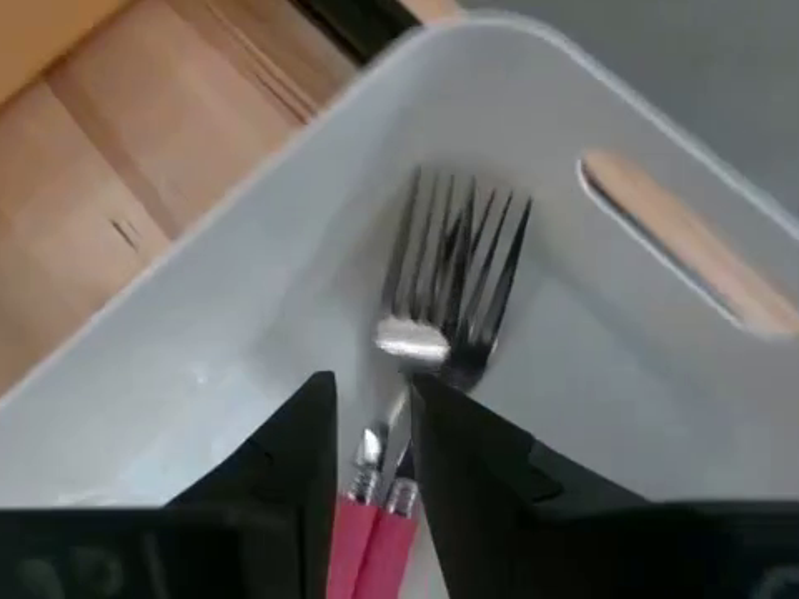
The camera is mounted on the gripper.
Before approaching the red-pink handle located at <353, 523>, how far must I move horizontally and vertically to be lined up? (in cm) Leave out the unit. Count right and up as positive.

[-0.3, -6.3]

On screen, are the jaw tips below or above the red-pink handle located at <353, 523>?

above

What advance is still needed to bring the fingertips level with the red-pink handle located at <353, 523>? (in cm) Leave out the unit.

3.2

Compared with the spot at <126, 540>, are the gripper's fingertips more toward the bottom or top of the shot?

top

